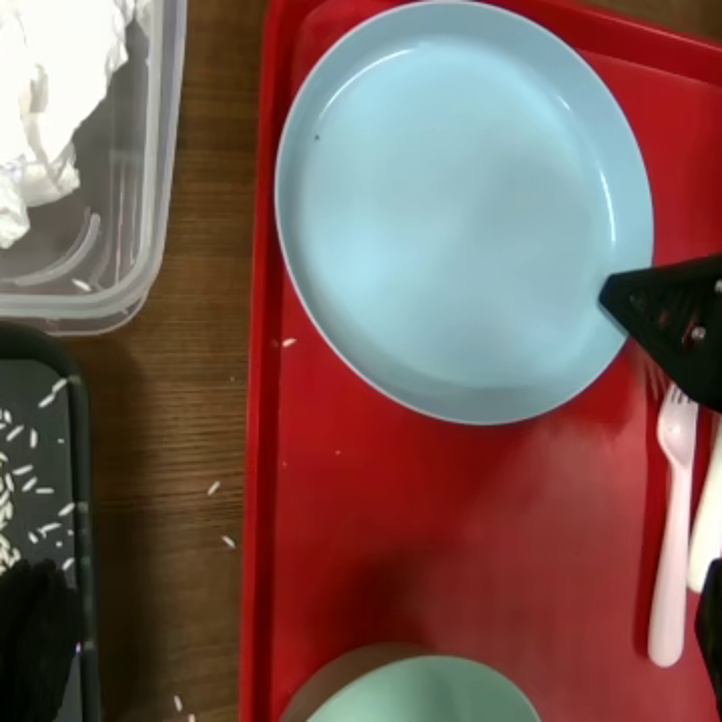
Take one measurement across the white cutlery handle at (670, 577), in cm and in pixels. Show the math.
Physical size ≈ 10.1 cm
Opposite edges: (663, 667), (679, 469)
Size in the image = sqrt((679 - 663)^2 + (667 - 469)^2) = 199 px
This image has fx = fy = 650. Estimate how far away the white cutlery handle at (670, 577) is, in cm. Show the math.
Depth = focal length * physical size / size in the image = 650 * 10.1 / 199 = 33.0 cm
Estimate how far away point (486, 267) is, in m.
0.302
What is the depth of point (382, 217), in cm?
28.4
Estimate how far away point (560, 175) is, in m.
0.315
